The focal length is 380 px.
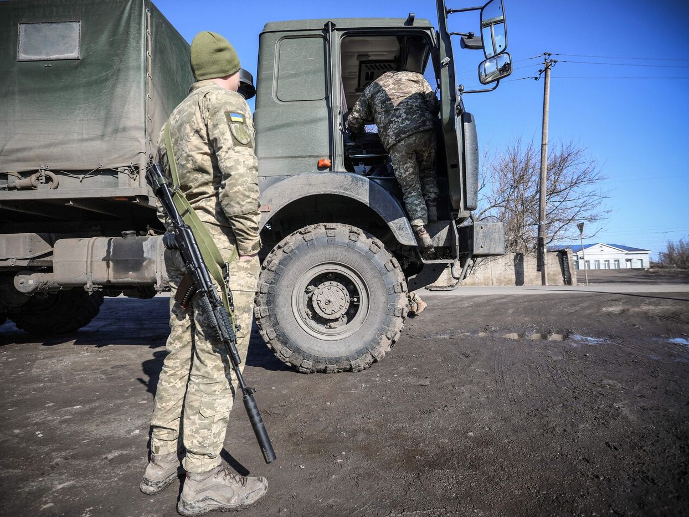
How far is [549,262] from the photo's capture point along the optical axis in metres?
14.2

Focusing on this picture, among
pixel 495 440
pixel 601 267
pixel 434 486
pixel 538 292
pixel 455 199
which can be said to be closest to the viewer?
pixel 434 486

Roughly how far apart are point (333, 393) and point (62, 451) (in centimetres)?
162

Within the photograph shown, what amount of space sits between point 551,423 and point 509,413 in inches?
9.0

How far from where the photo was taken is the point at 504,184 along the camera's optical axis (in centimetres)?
1883

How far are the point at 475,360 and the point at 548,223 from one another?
685 inches

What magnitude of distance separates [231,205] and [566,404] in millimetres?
2361

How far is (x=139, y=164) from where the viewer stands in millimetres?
3327

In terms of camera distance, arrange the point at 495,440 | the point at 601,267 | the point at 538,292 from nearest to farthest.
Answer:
the point at 495,440, the point at 538,292, the point at 601,267

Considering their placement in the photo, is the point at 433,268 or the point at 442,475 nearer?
the point at 442,475

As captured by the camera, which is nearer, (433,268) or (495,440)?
(495,440)

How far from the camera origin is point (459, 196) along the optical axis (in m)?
3.13

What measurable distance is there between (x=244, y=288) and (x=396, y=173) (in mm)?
1899

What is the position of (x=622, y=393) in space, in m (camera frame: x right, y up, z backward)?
(1.88, -0.91, -2.64)

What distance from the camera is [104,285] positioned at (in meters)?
3.72

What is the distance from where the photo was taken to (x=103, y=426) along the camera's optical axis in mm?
2354

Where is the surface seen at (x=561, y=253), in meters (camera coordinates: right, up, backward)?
(7.84, 0.18, -14.00)

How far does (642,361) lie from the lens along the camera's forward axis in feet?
11.3

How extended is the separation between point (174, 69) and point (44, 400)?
325cm

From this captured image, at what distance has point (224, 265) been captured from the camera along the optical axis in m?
1.80

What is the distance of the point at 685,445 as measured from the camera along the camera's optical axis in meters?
1.89

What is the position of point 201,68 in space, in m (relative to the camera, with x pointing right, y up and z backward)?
(-0.72, 0.96, -1.93)

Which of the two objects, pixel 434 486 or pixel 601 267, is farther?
pixel 601 267
